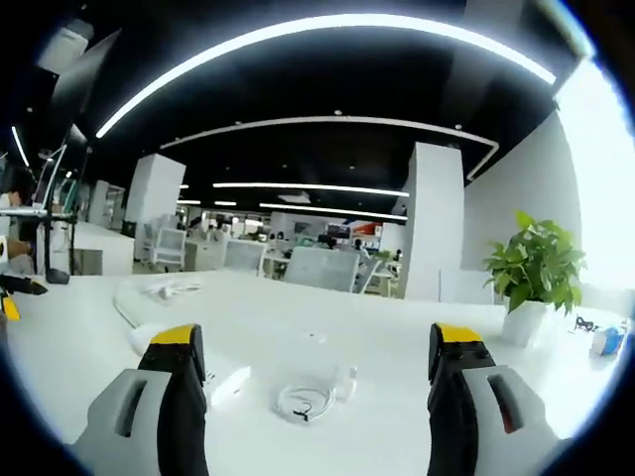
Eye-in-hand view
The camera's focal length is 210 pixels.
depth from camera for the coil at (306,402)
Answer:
205 mm or so.
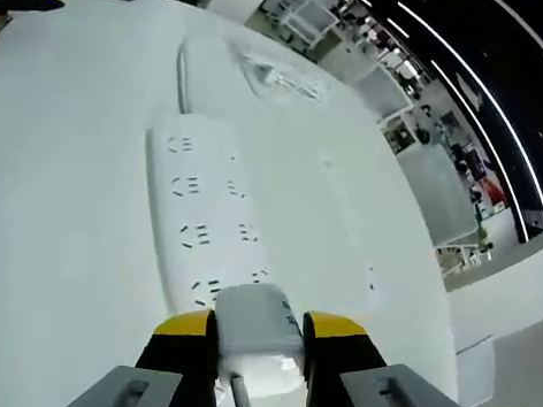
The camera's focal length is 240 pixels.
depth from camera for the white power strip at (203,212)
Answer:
197 mm or so.
